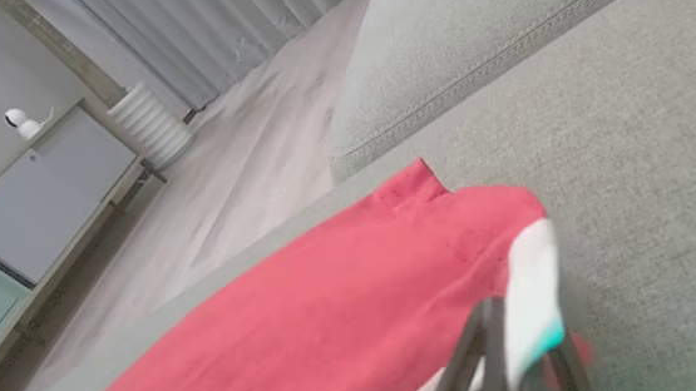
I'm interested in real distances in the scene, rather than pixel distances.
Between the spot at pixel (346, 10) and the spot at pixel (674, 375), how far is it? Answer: I'd say 3407 mm.
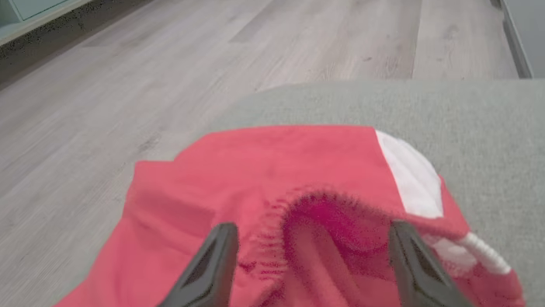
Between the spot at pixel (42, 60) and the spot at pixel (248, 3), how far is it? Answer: I'd say 964 mm.
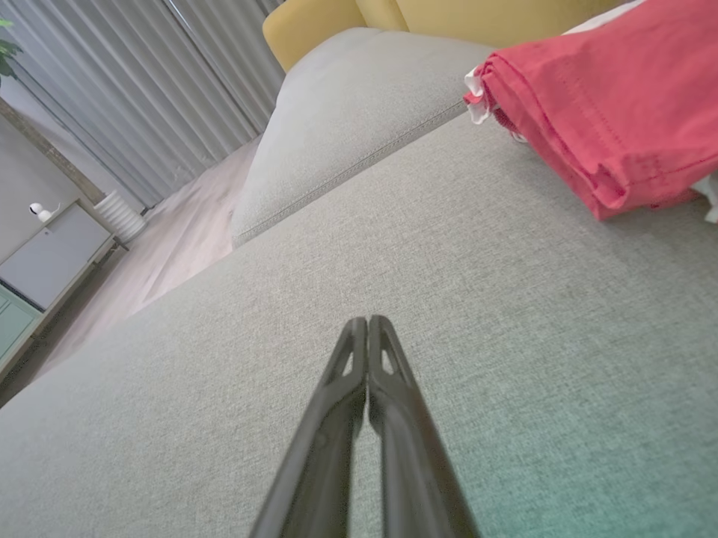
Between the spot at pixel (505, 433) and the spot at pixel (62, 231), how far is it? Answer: I'd say 3047 mm.
